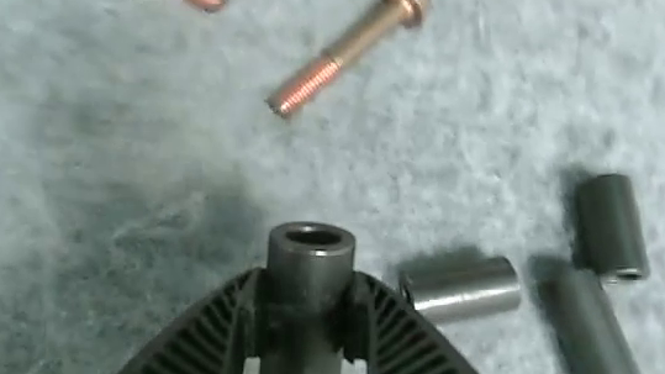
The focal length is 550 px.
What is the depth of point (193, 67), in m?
0.21
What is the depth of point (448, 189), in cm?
19.6
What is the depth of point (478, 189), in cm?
19.7
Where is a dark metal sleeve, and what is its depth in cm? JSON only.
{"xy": [612, 242], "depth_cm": 17.9}
